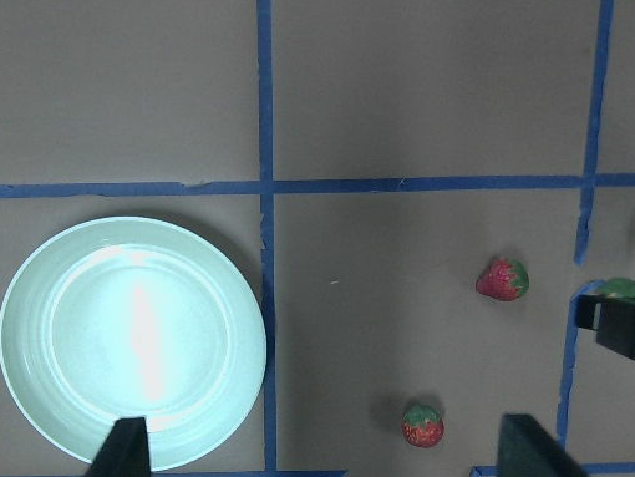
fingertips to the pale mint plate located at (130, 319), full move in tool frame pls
132 millimetres to the left, 41 millimetres down, 280 millimetres forward

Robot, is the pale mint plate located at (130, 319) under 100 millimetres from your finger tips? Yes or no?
no

